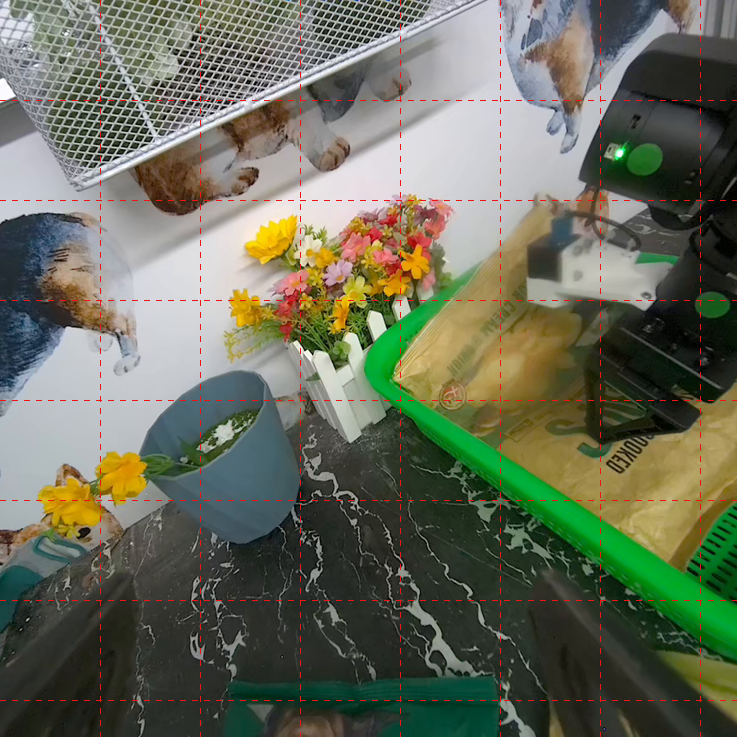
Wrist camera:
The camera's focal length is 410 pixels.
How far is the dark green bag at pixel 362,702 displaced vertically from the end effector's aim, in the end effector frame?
down by 22 centimeters
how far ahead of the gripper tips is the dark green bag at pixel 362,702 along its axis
about 8 centimeters
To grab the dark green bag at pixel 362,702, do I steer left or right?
right
